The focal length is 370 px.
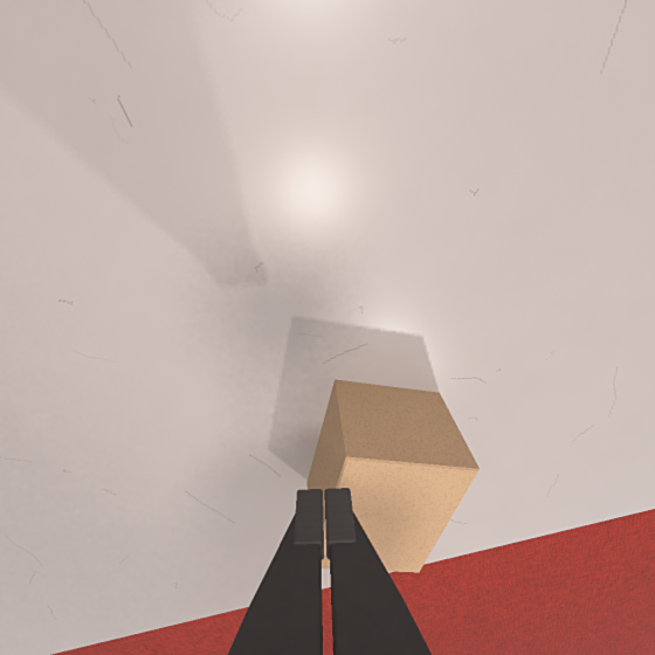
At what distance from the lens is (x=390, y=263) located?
0.544ft

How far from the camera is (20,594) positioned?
0.892ft

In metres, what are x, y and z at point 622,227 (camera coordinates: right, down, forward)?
(0.133, -0.045, 0.165)

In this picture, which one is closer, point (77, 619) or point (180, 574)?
point (180, 574)

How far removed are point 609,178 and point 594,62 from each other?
4.5cm

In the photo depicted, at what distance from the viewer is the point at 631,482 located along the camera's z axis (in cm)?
25.9

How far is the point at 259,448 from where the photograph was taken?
216mm

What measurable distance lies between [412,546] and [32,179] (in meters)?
0.23

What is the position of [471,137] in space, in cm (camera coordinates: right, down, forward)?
(5.6, -7.4, 14.3)

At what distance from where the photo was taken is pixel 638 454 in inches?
9.62

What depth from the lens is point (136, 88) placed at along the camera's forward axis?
5.01 inches

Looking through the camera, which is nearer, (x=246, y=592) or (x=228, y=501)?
(x=228, y=501)

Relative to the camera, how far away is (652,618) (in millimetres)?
1890

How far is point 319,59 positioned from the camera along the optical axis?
0.13 metres

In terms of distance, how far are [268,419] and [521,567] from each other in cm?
185.7

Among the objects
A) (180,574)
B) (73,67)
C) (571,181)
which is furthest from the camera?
(180,574)

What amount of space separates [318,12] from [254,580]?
348mm
